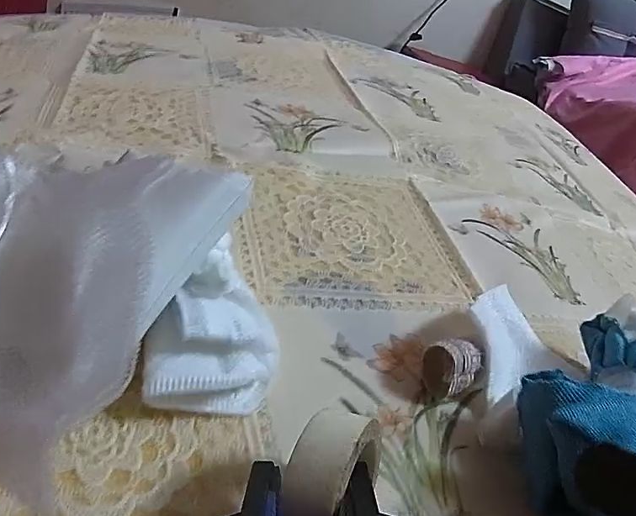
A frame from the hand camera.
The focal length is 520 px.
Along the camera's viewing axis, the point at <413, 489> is 5.6 in out.
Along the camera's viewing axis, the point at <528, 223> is 11.9 in out.
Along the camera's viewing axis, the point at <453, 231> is 10.4 in out.
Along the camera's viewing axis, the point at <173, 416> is 5.5 in out.
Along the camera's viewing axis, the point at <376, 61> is 18.8 in out.
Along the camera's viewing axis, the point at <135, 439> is 5.1 in out.
